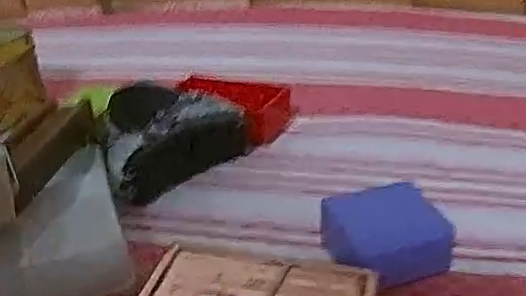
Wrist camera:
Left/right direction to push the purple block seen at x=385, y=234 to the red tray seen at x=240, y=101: left.
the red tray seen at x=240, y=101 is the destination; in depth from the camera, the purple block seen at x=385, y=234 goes farther
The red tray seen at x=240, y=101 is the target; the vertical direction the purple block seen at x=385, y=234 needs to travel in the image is up.
